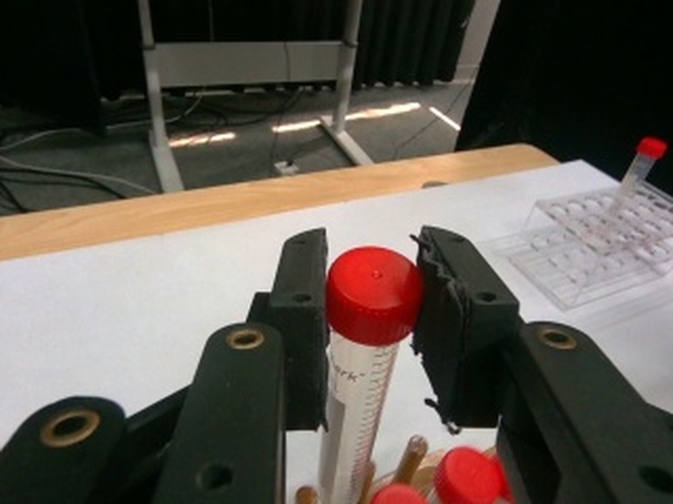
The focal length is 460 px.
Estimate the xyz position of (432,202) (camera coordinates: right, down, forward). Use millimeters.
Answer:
(112, -58, 540)

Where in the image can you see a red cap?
(373, 295)

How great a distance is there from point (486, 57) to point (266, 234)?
1.353m

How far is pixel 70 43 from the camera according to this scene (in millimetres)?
1379

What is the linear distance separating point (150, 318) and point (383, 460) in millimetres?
204

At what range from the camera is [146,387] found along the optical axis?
1.014 feet

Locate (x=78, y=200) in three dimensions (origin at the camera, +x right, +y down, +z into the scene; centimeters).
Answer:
(-84.3, -16.9, 147.6)

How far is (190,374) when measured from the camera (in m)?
0.321

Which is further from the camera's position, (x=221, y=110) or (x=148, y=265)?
(x=221, y=110)

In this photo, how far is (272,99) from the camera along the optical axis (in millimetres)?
2247

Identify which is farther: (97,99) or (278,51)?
(278,51)

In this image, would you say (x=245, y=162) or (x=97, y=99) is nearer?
(x=97, y=99)

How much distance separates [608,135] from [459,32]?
5.355 feet

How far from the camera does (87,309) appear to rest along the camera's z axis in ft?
1.158

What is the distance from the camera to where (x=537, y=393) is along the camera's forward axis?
0.206 feet

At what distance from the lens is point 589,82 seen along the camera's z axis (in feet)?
4.019

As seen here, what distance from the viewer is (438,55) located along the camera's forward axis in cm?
258.2

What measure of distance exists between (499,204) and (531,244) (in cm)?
8.0
